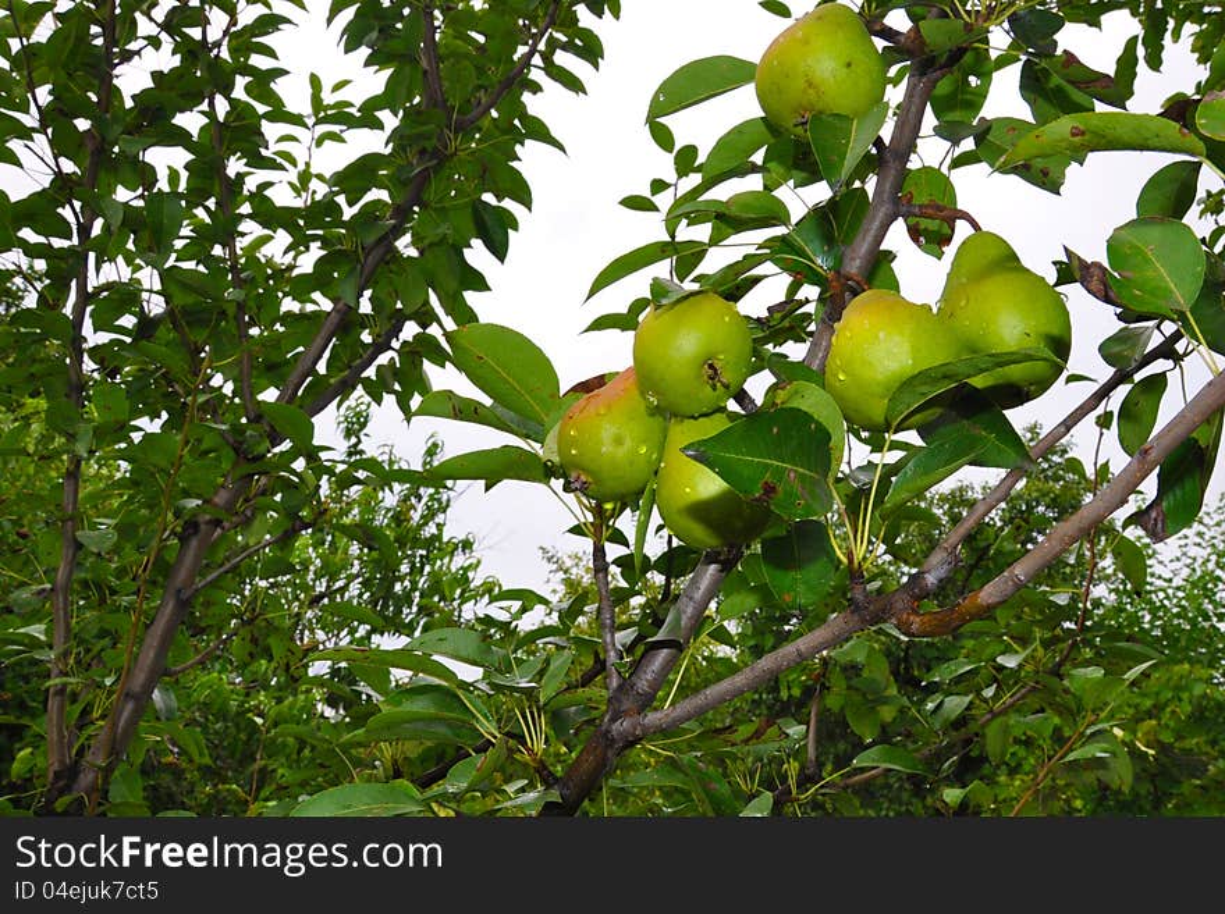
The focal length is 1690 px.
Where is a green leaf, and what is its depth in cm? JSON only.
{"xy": [1103, 137], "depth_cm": 72.9}
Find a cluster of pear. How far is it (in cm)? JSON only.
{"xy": [668, 423], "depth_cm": 82.8}
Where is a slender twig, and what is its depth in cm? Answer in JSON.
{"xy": [604, 600], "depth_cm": 86.1}
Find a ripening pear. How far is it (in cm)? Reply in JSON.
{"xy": [1005, 317], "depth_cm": 77.4}
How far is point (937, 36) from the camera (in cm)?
83.7
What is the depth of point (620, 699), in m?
0.863
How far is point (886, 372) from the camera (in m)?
0.763
